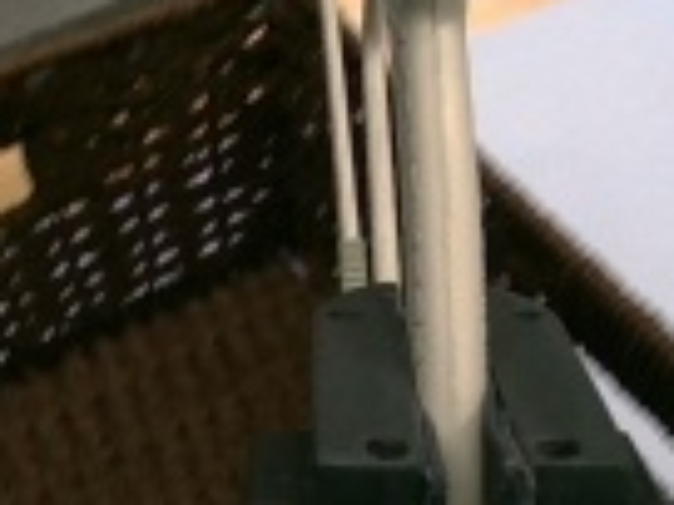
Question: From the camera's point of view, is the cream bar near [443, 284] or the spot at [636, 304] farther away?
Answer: The spot at [636, 304].

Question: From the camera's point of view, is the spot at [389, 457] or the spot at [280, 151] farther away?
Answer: The spot at [280, 151].

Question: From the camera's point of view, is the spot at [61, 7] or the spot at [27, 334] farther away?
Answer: The spot at [61, 7].

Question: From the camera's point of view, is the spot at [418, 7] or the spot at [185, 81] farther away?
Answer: The spot at [185, 81].

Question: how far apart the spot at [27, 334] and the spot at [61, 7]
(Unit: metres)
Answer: 1.266 m.

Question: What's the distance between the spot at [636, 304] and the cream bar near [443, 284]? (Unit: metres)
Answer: 0.161 m.

